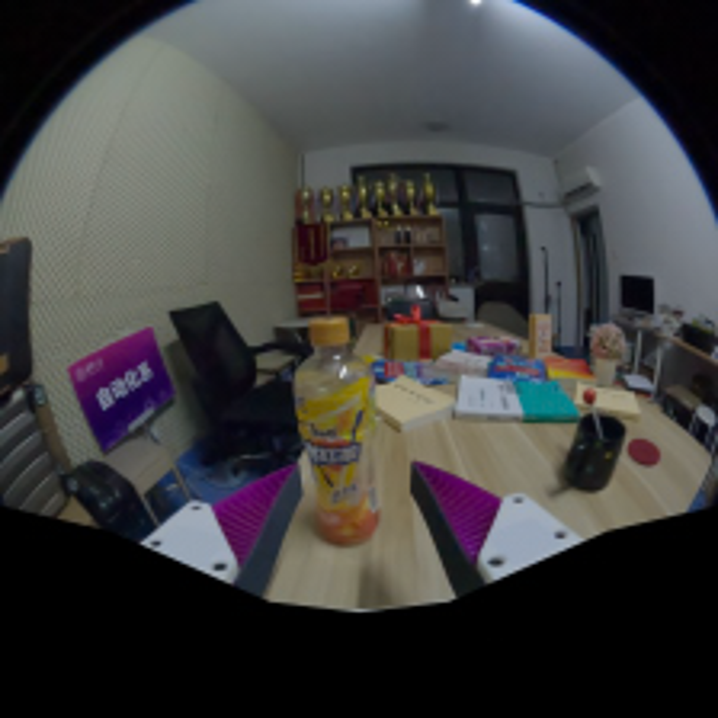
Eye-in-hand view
1. How far from the camera would you say the spot at (264, 427) is? Measure in m. Format: JSON
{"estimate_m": 1.22}
2. Quick one: depth of the spot at (286, 225)? Measure in m. Format: JSON
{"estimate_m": 2.87}
3. Assess if the spot at (524, 168) is at a larger distance from the camera than the spot at (357, 475). Format: JSON
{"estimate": true}
4. Looking at this photo, is the spot at (495, 225) or the spot at (232, 315) farther from where the picture was taken? Format: JSON
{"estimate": "spot at (495, 225)"}
5. How much distance separates the camera from the spot at (562, 181)? Measure in m. Format: JSON
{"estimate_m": 2.48}
